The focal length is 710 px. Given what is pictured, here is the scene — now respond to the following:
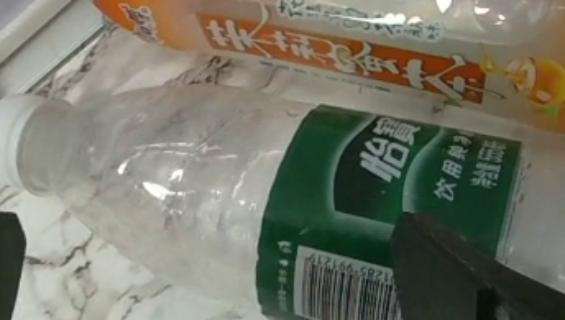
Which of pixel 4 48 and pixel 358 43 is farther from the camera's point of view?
pixel 4 48

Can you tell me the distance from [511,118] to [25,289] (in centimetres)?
18.1

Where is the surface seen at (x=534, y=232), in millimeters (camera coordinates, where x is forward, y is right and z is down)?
(160, 55, 16)

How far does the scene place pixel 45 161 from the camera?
0.690 feet

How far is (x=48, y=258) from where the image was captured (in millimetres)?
261

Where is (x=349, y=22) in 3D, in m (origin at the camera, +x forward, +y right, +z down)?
(0.188, 0.017, -0.036)

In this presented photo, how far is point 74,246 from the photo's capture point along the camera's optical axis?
0.259 meters

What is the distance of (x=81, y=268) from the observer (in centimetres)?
25.7

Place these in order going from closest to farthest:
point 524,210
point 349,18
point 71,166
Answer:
point 524,210, point 349,18, point 71,166

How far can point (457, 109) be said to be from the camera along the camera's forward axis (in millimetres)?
220

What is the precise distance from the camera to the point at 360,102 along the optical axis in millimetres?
241

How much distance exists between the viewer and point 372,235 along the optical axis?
16.7 centimetres

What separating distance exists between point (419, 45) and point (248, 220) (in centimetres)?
6.2

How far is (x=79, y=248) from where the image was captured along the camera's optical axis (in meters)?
0.259

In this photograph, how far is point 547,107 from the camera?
0.177 meters

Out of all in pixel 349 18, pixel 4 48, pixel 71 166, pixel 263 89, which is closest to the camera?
pixel 349 18

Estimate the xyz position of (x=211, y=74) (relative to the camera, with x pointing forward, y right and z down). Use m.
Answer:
(0.258, -0.026, -0.031)

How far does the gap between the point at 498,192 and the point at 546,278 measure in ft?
0.068

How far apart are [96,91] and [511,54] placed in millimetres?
158

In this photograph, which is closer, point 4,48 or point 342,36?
point 342,36

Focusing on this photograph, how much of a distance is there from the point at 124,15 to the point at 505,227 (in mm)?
129
